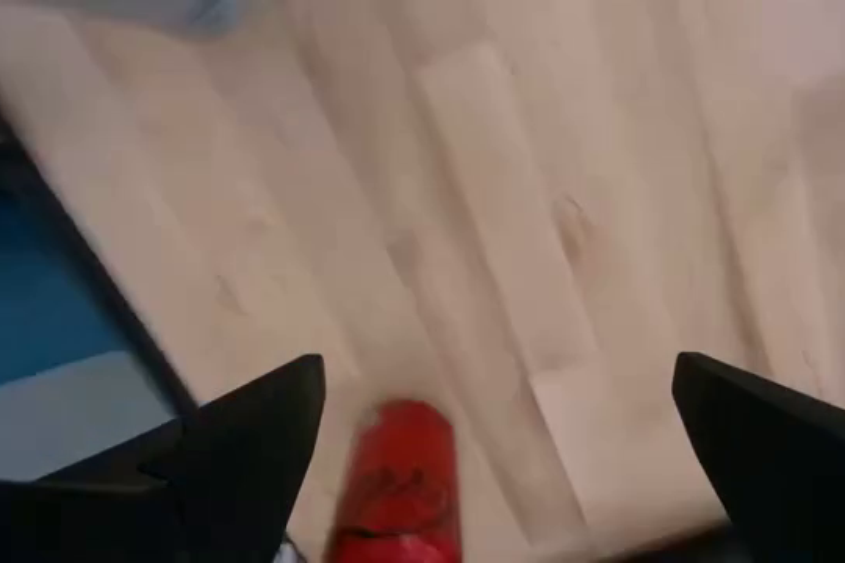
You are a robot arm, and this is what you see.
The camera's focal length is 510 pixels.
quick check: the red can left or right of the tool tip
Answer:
Left
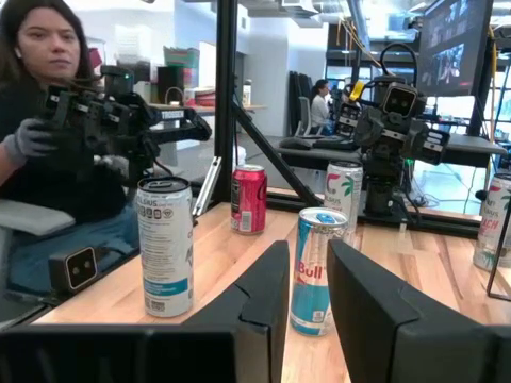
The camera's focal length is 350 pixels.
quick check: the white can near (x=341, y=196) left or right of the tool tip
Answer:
Right
